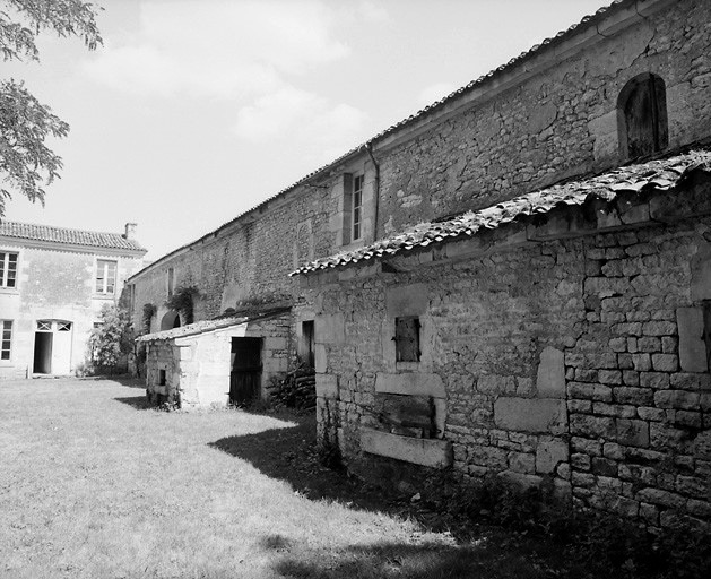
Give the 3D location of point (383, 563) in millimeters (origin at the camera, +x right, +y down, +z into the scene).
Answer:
(211, 2050, 3809)

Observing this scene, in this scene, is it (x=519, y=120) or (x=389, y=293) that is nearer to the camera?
(x=389, y=293)

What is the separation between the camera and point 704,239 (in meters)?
3.53

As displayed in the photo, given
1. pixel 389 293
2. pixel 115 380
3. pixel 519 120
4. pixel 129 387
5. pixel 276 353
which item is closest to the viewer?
pixel 389 293

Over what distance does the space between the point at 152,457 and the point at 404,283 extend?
446 centimetres

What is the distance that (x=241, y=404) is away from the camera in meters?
12.3

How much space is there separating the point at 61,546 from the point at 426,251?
4.08 meters

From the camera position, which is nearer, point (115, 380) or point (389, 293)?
point (389, 293)

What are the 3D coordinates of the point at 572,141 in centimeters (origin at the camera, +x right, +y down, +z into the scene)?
(284, -193, 666)

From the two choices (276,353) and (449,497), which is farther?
(276,353)

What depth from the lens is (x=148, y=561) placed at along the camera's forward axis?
3855 mm

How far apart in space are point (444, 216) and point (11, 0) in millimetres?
6040

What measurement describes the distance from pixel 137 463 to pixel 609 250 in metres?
6.31

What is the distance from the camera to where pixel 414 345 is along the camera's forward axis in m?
5.63

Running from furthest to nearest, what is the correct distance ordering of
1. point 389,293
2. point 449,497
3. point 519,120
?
point 519,120 > point 389,293 > point 449,497

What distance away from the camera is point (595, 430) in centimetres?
398

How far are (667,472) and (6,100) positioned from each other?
24.4 feet

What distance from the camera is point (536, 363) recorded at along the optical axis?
14.5 feet

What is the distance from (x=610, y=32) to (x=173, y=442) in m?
8.47

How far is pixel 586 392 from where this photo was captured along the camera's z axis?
13.3 feet

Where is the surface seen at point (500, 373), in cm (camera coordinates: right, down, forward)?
(133, 78, 470)

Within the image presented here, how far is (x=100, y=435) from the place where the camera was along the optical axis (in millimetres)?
8750

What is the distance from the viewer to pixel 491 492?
4543 millimetres
